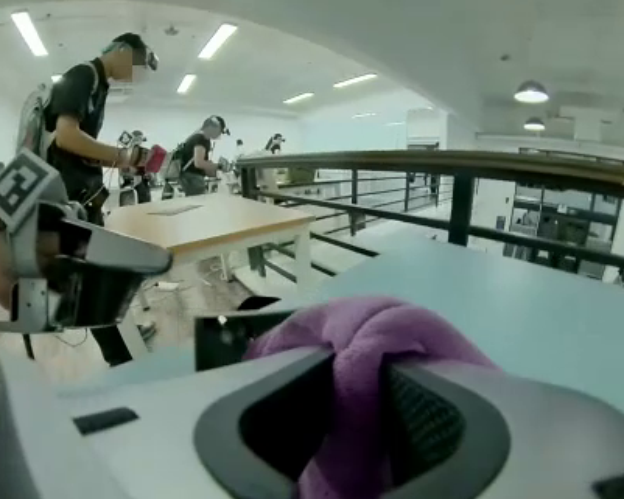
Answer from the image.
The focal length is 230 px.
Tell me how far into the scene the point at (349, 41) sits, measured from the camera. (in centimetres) about 185 cm
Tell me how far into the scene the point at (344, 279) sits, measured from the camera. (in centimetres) about 46 cm
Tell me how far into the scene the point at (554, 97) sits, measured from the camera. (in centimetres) about 256 cm
